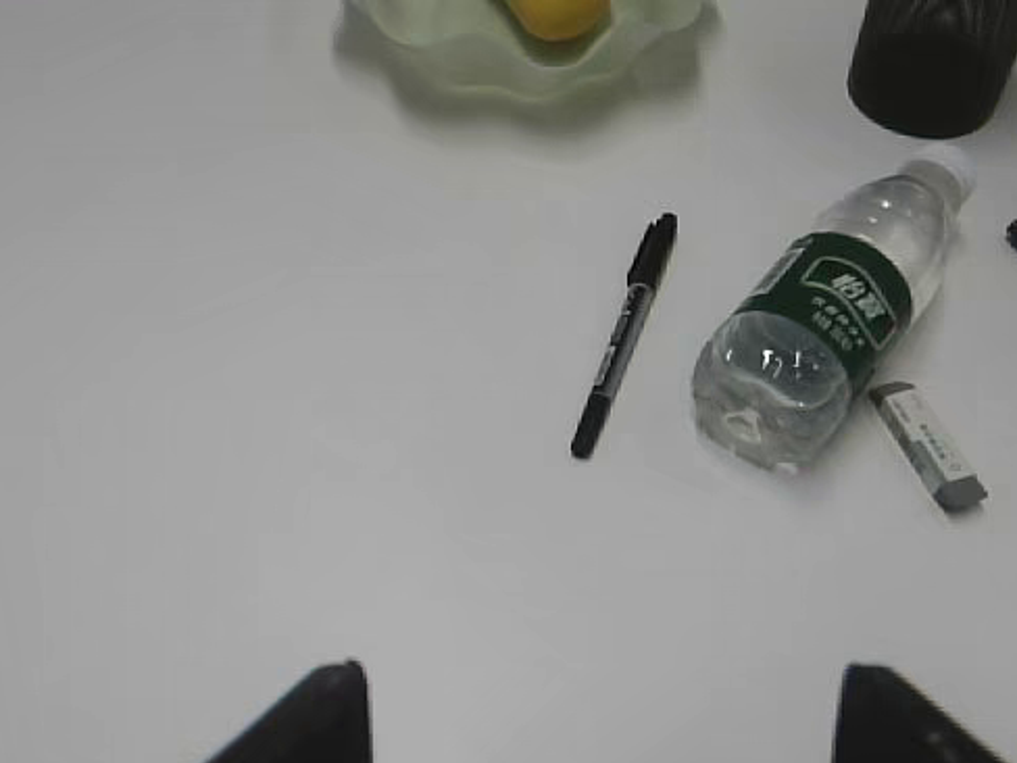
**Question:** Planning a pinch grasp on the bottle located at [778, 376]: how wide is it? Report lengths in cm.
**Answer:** 5.3

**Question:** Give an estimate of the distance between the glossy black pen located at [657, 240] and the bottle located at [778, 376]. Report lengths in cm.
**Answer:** 11.7

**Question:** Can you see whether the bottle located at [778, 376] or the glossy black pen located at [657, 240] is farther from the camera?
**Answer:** glossy black pen

